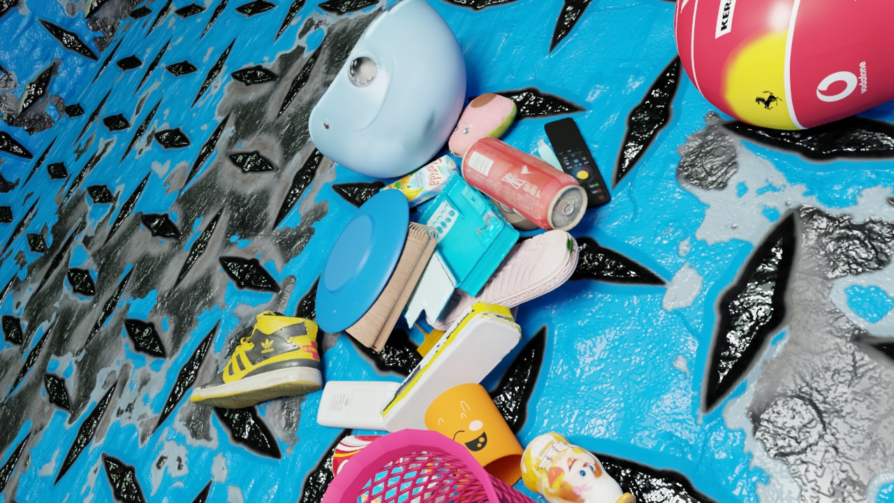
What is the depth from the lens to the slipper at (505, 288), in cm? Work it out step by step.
Edge pixels: (431, 323), (579, 249)
Real size across the view ≈ 19.4 cm
Apparent size = √((579 − 431)² + (323 − 249)²) = 165 px
Focal length ≈ 640 px
Distance from the camera = focal length × real size ÷ apparent size = 640 × 19.4 ÷ 165 = 75.2 cm
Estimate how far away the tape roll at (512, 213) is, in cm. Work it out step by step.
Edge pixels: (531, 155), (531, 230)
Real size across the view ≈ 9.6 cm
Apparent size = 230 − 155 = 75 px
Distance from the camera = focal length × real size ÷ apparent size = 640 × 9.6 ÷ 75 = 81.9 cm
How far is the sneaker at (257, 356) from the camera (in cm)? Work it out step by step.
Edge pixels: (189, 397), (321, 368)
Real size across the view ≈ 19.8 cm
Apparent size = √((321 − 189)² + (397 − 368)²) = 135 px
Distance from the camera = focal length × real size ÷ apparent size = 640 × 19.8 ÷ 135 = 93.9 cm
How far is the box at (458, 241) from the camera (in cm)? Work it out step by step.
Edge pixels: (494, 205), (404, 318)
Real size across the view ≈ 18.3 cm
Apparent size = √((494 − 404)² + (318 − 205)²) = 144 px
Distance from the camera = focal length × real size ÷ apparent size = 640 × 18.3 ÷ 144 = 81.3 cm
